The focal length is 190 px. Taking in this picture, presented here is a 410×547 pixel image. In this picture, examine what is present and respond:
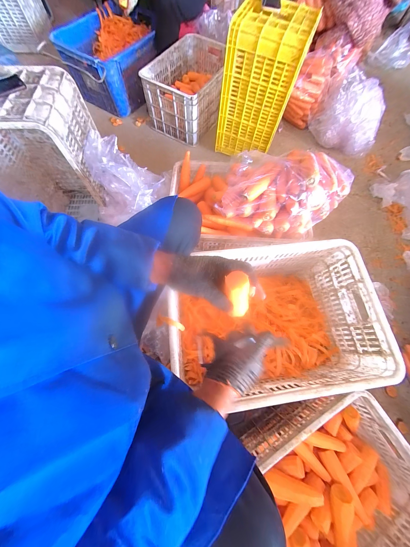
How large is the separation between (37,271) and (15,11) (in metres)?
2.204

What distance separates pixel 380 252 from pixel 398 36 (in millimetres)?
2039

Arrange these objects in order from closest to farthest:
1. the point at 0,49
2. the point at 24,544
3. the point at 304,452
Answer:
the point at 24,544
the point at 304,452
the point at 0,49

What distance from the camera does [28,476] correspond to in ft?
0.436

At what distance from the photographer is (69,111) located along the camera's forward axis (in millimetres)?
598

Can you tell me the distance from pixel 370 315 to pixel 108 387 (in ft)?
2.317

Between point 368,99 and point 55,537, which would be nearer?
point 55,537

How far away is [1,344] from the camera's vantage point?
0.497 ft

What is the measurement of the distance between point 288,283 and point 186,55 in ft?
4.702

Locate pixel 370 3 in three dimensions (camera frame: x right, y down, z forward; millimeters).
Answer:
(897, -1458, 1050)

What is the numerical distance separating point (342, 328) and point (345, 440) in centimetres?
33.6

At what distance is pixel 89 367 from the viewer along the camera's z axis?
0.223 meters

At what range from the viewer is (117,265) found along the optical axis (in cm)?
31.6

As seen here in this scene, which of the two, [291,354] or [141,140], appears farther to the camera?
[141,140]

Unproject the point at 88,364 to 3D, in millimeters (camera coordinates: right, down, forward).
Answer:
(-135, 105, 224)

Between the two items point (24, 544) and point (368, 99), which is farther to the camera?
point (368, 99)

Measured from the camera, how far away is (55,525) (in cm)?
13.1

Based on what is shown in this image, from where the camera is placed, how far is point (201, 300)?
2.522ft

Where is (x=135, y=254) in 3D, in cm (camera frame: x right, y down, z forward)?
(-11.8, -3.1, 32.8)

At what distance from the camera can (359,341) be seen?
0.633m

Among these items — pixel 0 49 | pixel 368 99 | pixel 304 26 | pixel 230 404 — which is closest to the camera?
pixel 230 404

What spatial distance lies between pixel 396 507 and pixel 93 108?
7.452ft

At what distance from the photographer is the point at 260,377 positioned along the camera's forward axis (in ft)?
2.059
